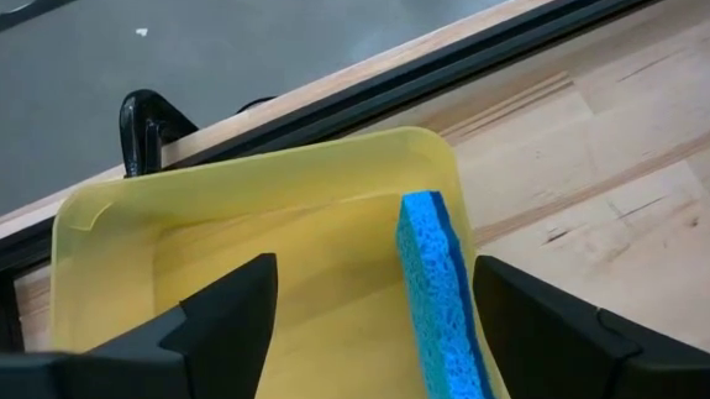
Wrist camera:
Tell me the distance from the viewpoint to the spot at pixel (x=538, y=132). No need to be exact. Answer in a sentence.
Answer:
The depth of the spot at pixel (x=538, y=132) is 24 centimetres.
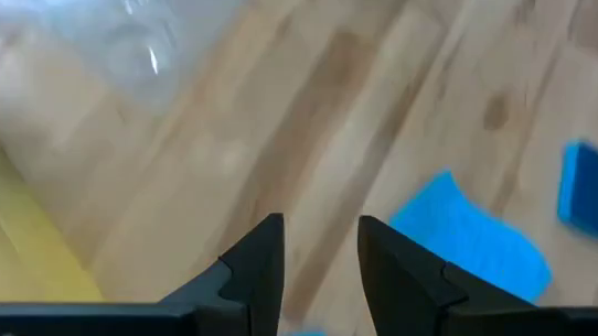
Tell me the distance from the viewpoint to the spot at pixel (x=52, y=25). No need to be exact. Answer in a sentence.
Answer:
The depth of the spot at pixel (x=52, y=25) is 29 centimetres.
